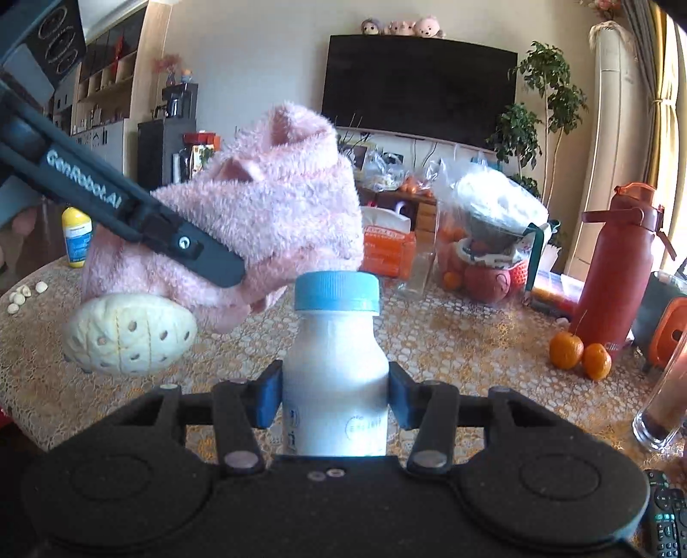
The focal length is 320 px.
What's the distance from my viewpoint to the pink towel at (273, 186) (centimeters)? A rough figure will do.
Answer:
13 cm
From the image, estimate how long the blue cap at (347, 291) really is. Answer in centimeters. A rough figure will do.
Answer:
3 cm
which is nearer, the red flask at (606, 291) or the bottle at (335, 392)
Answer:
the bottle
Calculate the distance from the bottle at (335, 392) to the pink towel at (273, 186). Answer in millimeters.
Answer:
87 mm
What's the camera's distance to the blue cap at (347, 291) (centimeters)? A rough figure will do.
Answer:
12 cm
